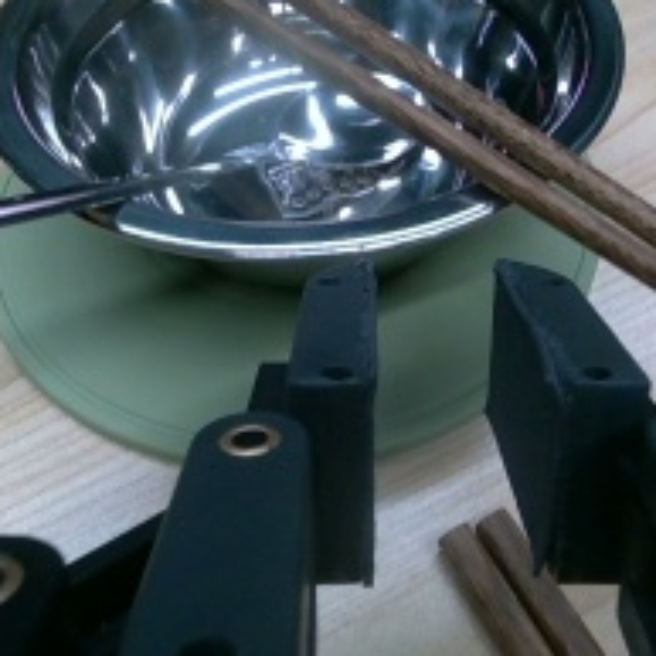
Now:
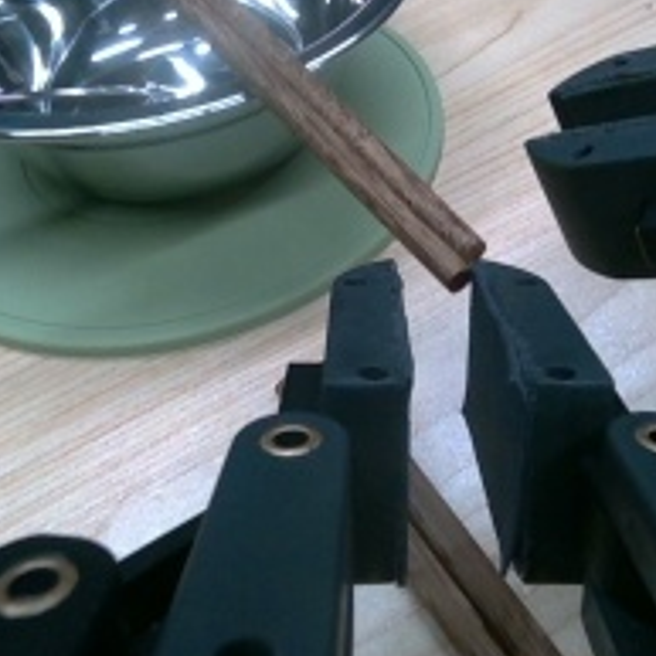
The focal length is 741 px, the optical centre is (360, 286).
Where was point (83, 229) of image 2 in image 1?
[205, 307]
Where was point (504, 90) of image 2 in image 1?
out of view
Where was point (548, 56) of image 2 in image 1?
out of view
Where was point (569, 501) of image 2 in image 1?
on the gripper
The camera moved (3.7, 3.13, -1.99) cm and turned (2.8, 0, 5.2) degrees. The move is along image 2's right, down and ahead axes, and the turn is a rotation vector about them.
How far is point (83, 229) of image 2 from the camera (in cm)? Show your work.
In image 1: (205, 307)
Lens distortion: small
Without the rotation = (205, 307) rotated by (-2.8, 0, -5.2) degrees = (209, 357)
Parallax in y = 357 − 229 = 128 px
Pixels from centre = 357 − 286 = 71 px
Depth = (focal length × move down − pixels from centre × move ahead) / parallax = (741 × 3.13 − 71 × (-1.99)) / 128 = (2319.33 − (-141.29)) / 128 = 2460.62 / 128 = 19.2 cm
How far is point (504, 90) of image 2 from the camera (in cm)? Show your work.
In image 1: out of view, so can't triangulate
Depth by eye ≈ 22.6 cm
